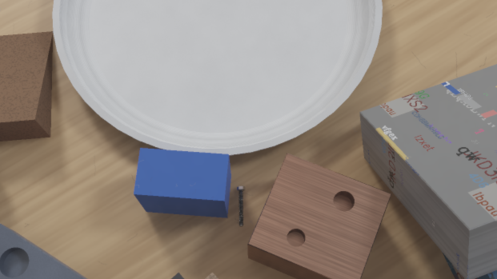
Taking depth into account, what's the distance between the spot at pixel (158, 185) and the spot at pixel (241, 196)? 6.1cm
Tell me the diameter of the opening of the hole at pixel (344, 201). 1.2cm
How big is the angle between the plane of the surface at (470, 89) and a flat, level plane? 35°
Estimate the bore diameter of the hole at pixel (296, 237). 1.0cm
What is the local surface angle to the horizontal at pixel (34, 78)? 20°
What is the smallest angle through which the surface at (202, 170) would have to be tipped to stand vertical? 90°
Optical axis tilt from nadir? 22°
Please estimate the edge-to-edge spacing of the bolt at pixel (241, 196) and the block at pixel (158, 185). 0.4cm
